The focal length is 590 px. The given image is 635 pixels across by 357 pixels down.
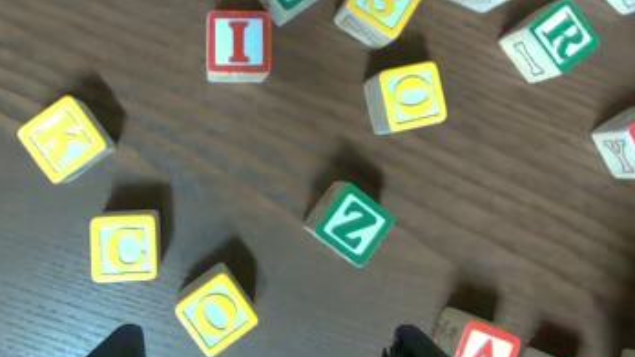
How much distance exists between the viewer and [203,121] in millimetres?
302

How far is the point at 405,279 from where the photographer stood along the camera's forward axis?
32.4 cm

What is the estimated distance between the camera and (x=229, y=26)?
27.4cm

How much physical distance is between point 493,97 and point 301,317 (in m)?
0.158

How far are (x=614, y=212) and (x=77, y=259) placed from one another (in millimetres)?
291

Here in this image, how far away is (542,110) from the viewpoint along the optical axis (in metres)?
0.337

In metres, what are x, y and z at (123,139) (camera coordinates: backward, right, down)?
(-0.294, -0.099, -0.020)

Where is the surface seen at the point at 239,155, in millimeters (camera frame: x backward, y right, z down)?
(-306, -41, -12)

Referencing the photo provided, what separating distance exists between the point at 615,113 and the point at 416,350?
307 mm

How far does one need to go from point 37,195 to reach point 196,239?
0.083 meters

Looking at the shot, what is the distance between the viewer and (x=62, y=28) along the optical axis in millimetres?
288

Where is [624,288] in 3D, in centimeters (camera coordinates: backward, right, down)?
(-34.8, 17.0, 6.1)

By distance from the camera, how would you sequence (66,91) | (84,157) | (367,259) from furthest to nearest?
(367,259) → (66,91) → (84,157)

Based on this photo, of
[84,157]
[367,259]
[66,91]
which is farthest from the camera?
[367,259]

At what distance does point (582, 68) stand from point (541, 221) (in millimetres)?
89

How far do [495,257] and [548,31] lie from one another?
12.1 cm

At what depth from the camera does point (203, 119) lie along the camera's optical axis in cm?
30.2

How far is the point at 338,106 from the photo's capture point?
316mm

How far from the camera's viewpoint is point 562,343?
34.2 cm

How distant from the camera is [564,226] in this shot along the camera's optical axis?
341 mm

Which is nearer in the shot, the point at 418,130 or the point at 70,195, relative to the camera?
the point at 70,195

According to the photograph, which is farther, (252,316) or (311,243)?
(311,243)
